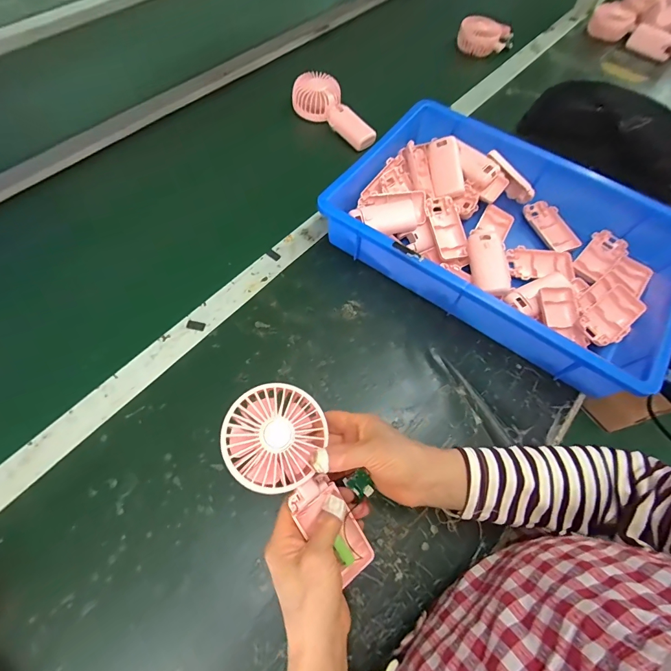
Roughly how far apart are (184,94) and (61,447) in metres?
0.622

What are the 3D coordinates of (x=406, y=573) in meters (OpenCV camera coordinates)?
(0.069, 0.233, 0.355)

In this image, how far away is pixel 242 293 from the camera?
1.601 ft

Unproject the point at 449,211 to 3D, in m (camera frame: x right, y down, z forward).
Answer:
(0.165, -0.179, 0.524)

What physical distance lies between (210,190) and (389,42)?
568mm

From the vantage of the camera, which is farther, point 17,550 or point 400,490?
point 17,550

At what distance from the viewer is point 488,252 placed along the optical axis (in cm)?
48.9

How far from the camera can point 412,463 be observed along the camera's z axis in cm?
30.2

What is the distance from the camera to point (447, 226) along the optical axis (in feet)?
1.705

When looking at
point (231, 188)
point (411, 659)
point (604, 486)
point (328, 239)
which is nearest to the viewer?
point (411, 659)

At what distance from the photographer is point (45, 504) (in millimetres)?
364

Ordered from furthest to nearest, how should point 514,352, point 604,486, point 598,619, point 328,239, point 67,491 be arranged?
1. point 328,239
2. point 514,352
3. point 67,491
4. point 604,486
5. point 598,619

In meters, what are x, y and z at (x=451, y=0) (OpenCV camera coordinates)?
(0.271, -0.786, 0.852)

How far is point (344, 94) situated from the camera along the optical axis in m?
0.797

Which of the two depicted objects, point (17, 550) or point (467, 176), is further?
point (467, 176)

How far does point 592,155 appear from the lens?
769mm

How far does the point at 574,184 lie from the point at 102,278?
74.2 centimetres

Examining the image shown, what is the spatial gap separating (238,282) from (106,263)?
257 millimetres

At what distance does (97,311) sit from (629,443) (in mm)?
1500

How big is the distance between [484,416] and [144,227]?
0.595m

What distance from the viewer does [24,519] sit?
0.358 metres

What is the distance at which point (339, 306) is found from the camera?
491 millimetres

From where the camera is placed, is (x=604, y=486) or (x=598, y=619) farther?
(x=604, y=486)
